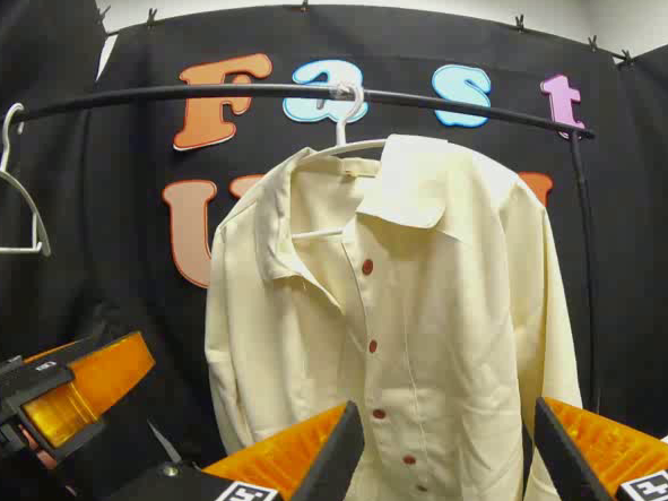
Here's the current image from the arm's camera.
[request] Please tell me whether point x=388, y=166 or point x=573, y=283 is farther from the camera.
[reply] Point x=573, y=283
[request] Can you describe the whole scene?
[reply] A cream long-sleeved shirt with reddish-brown buttons hangs from a dark rail on a white hanger, with another white hanger at the left. Behind it is a black cloth backdrop decorated with colourful letters, some of them hidden by the shirt. Orange and black gripper fingers reach in along the bottom, and a similar orange and black device is at the lower left.
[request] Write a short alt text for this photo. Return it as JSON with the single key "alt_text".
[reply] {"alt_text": "A cream button-up shirt on a white hanger in front of a black backdrop with colourful letters, with orange gripper fingers in the foreground."}
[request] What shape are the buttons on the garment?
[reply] Round or oval
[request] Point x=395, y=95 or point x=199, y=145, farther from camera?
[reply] Point x=199, y=145
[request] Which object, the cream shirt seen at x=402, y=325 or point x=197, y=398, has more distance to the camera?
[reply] Point x=197, y=398
